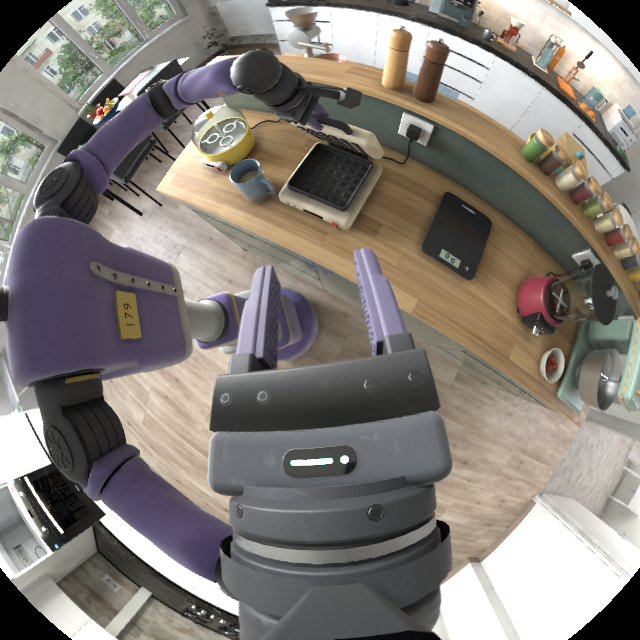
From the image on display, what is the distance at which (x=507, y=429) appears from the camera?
1.35 meters

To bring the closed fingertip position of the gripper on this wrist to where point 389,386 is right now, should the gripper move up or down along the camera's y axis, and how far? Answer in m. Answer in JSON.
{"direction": "down", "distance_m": 0.046}

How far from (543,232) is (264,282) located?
828 mm

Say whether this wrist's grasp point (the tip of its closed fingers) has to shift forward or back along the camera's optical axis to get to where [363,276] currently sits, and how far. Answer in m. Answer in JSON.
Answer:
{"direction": "back", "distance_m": 0.021}

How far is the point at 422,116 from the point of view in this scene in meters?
0.41

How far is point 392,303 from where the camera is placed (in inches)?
3.68

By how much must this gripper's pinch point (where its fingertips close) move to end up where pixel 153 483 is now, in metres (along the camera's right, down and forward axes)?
(-0.170, 0.197, 0.043)

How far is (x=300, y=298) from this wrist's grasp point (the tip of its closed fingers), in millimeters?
1210

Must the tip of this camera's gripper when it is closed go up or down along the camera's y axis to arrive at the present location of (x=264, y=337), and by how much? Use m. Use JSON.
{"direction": "down", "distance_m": 0.034}

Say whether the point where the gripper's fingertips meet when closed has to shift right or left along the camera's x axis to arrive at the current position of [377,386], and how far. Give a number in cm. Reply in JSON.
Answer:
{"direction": "right", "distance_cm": 1.8}

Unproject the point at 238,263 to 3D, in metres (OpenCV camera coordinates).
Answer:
(-0.553, -0.384, 1.565)

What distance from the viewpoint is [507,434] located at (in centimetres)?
134.8

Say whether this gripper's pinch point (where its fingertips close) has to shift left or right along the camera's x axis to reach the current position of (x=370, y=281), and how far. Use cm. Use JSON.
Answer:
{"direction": "right", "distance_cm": 2.4}

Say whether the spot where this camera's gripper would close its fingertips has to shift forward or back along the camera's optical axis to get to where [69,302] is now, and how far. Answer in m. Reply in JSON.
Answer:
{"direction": "forward", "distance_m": 0.025}

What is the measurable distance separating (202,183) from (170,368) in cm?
146.3

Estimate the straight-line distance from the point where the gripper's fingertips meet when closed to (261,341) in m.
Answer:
0.05

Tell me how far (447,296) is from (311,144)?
23.61 inches

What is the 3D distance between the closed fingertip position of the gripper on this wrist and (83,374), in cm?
27.1

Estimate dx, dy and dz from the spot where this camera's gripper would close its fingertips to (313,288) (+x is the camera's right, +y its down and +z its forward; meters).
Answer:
(-0.038, -0.169, 1.386)

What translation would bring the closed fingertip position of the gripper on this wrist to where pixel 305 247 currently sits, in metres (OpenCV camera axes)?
(-0.035, -0.159, 0.481)
